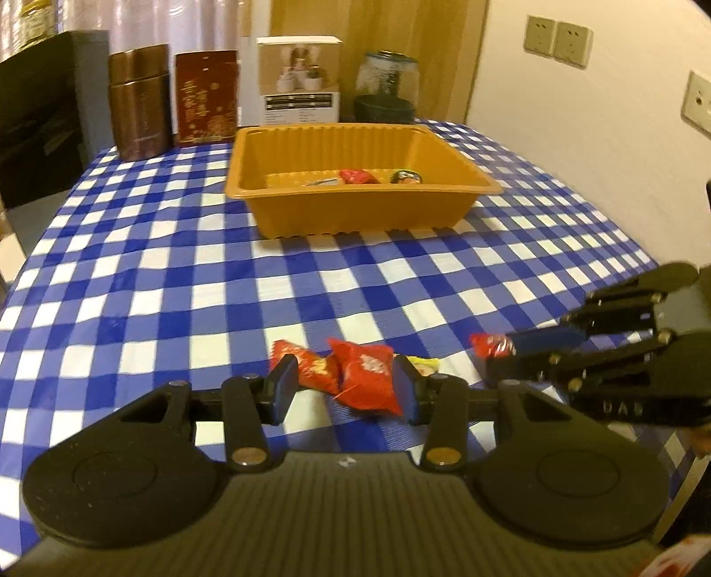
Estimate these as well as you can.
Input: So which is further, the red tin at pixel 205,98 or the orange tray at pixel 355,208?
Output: the red tin
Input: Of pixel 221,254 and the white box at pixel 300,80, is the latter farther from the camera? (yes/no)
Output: yes
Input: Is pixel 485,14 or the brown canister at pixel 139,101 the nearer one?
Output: the brown canister at pixel 139,101
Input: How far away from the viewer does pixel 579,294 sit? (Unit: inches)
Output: approximately 11.7 in
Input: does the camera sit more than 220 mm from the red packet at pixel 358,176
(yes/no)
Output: yes
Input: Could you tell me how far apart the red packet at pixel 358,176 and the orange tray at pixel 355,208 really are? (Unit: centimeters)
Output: approximately 6.7 cm
